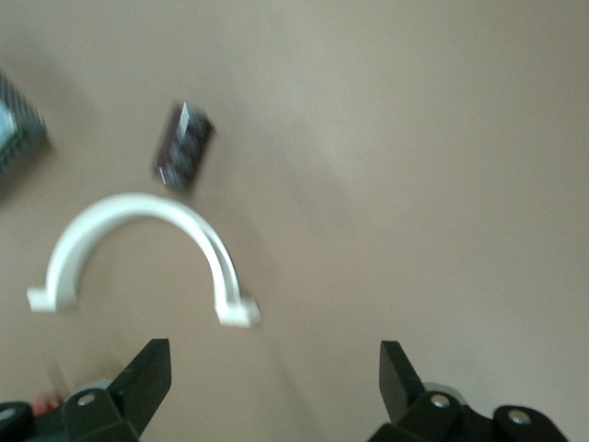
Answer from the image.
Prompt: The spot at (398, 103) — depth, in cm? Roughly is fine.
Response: Looks like 28 cm.

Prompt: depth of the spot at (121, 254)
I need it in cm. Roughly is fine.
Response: Approximately 32 cm.

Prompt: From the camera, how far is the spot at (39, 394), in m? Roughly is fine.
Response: Its depth is about 0.33 m.

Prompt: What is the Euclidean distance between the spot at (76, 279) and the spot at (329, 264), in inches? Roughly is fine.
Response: That's roughly 9 in.

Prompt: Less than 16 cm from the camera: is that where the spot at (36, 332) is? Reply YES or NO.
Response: NO

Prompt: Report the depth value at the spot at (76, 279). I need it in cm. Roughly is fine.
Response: Depth: 32 cm.

